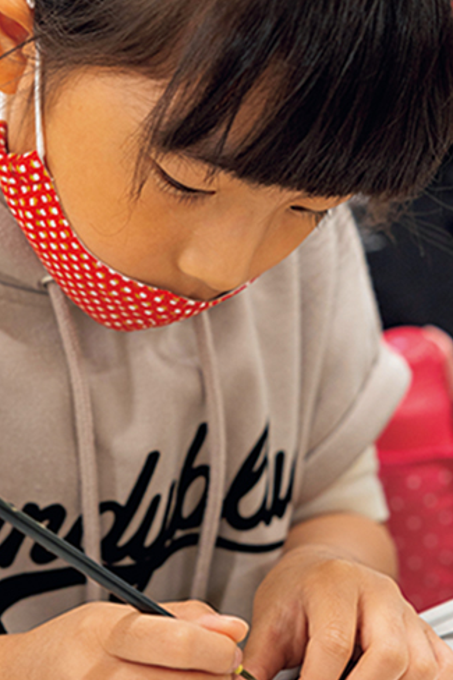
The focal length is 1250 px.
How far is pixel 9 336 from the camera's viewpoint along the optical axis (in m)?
0.84

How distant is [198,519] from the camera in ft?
3.12

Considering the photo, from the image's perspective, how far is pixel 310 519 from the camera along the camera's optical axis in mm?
1005

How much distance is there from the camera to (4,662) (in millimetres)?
706

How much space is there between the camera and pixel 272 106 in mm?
600

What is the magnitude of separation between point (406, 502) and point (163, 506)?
14.0 inches

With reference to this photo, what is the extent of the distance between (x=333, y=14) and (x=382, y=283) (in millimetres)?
859

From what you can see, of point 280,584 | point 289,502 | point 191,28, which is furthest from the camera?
point 289,502

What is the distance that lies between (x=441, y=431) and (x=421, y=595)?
0.52ft

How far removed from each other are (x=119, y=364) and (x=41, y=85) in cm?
24

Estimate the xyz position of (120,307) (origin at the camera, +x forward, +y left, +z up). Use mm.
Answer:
(780, 66, 20)

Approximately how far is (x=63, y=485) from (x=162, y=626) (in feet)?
0.83

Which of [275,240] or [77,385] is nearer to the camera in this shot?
[275,240]

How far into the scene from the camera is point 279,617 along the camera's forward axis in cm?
77

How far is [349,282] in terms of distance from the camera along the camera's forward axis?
3.28 feet

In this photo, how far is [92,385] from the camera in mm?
876

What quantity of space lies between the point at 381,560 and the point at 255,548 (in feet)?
0.31

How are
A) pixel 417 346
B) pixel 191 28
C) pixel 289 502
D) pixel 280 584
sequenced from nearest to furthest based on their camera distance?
pixel 191 28
pixel 280 584
pixel 289 502
pixel 417 346

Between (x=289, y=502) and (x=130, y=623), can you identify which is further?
(x=289, y=502)

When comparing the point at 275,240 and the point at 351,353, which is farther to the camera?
the point at 351,353

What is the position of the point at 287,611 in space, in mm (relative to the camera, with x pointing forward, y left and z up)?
(778, -38, -168)

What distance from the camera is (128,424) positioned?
0.89 metres

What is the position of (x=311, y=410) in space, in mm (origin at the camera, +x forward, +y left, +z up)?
(990, -67, -56)
